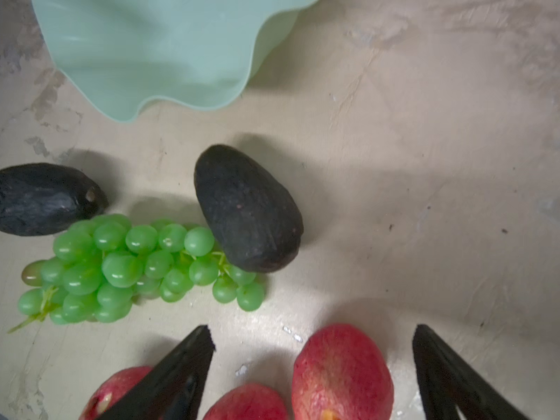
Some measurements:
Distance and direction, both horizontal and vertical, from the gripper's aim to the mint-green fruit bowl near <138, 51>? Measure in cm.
Left: 14.6 cm / up: 10.8 cm.
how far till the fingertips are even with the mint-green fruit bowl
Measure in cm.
About 17.6 cm.
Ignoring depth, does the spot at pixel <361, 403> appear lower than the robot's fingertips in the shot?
Yes.
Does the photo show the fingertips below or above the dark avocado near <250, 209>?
Below.
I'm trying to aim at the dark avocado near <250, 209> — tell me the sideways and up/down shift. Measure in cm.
Left: 3.4 cm / up: 2.6 cm.
